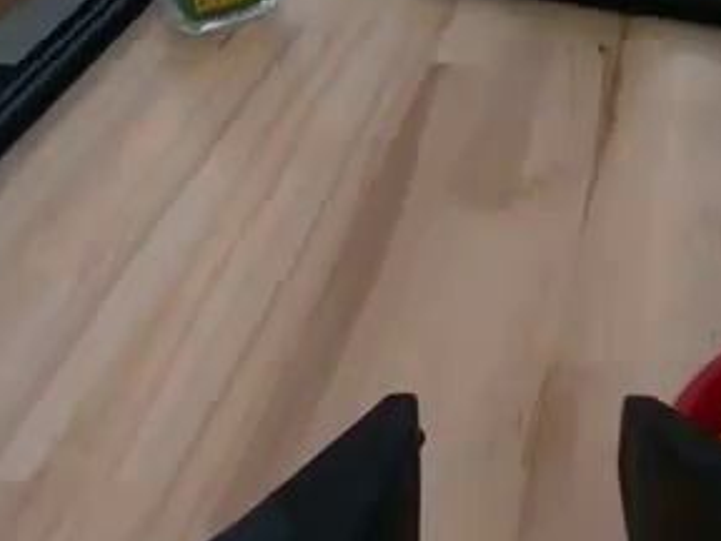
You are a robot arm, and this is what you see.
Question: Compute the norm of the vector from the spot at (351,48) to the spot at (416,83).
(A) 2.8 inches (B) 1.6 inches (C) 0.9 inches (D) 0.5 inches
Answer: A

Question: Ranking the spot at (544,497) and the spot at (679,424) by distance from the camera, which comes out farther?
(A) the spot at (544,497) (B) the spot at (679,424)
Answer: A

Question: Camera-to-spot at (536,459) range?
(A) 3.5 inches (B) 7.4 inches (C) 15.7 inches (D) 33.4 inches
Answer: C

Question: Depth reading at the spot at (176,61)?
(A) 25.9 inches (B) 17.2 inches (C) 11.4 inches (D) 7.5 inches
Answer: A

